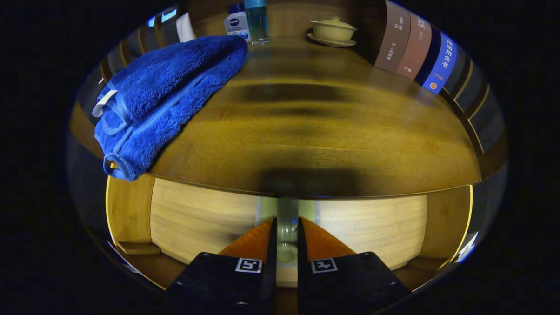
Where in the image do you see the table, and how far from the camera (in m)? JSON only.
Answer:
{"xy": [323, 126], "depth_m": 0.106}

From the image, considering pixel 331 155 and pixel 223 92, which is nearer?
pixel 331 155

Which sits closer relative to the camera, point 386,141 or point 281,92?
point 386,141

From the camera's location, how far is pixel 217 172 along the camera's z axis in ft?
0.316

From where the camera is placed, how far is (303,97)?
0.119 metres

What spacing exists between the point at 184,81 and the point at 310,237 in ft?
0.564

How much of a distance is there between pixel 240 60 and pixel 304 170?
150 mm

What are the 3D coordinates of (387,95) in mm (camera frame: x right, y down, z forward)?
(113, -77, 119)

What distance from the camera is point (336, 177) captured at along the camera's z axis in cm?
9.2

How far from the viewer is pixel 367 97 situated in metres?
0.117

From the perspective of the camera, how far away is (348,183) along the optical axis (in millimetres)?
89

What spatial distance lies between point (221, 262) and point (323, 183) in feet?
0.269

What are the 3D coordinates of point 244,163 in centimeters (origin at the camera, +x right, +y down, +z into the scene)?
(-2.3, 0.4, 9.8)

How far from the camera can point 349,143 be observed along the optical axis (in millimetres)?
99

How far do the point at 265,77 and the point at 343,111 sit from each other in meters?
0.088

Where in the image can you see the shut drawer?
[206, 219]

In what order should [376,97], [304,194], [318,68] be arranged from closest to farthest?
[304,194], [376,97], [318,68]

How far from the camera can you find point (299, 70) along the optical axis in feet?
0.458

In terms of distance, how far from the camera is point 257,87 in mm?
129
